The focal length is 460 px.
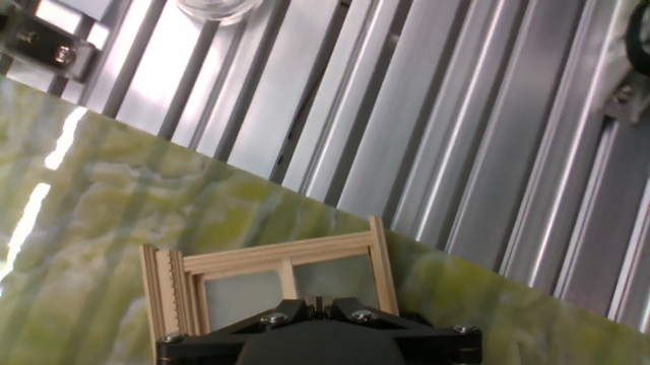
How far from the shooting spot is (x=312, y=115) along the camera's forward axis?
314mm

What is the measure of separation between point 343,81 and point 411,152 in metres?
0.07

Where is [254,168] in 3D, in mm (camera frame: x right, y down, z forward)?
(-50, -7, 309)

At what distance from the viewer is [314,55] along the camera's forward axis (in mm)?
318

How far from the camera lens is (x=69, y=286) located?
0.969ft

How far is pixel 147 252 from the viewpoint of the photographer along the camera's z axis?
277mm

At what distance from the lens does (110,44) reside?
0.32 m

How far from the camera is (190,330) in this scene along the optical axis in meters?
0.28

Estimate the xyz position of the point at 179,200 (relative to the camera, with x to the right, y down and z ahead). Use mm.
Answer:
(-98, 14, 302)

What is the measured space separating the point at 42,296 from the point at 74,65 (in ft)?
0.50

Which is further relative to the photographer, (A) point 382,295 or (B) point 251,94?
(B) point 251,94

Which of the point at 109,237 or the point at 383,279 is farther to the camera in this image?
the point at 109,237

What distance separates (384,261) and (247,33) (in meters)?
0.18

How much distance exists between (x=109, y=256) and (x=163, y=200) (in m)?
0.05

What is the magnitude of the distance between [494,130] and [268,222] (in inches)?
6.53

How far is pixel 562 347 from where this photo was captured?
0.983ft

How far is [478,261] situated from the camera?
1.004 feet

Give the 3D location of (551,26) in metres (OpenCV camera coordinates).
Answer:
(0.157, -0.106, 0.323)

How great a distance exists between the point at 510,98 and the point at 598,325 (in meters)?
0.16

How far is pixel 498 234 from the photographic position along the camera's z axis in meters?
0.31
